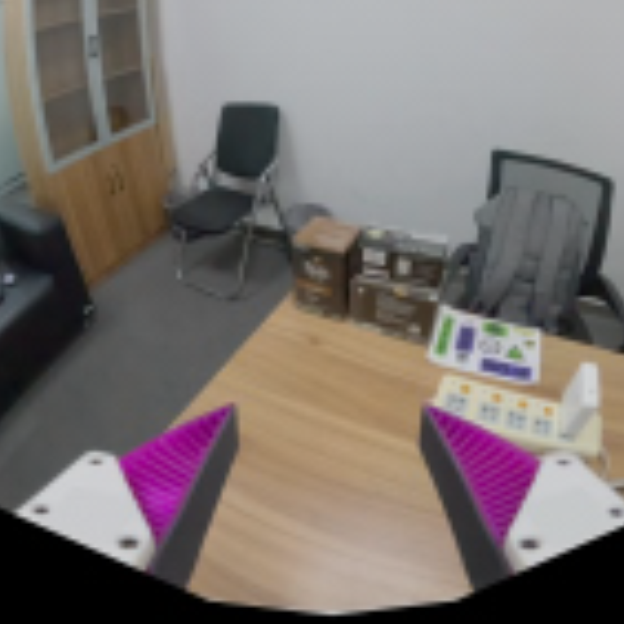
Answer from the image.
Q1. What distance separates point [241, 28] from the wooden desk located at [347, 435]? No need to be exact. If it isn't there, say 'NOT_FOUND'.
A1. Around 6 feet.

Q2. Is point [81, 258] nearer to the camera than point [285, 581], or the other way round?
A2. Looks like point [285, 581].

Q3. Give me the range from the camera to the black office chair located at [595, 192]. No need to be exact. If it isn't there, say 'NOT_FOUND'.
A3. Close to 3 feet.

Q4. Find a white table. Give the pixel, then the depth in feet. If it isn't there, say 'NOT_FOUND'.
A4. NOT_FOUND

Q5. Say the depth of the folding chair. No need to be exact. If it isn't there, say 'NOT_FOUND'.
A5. Somewhere near 6 feet.

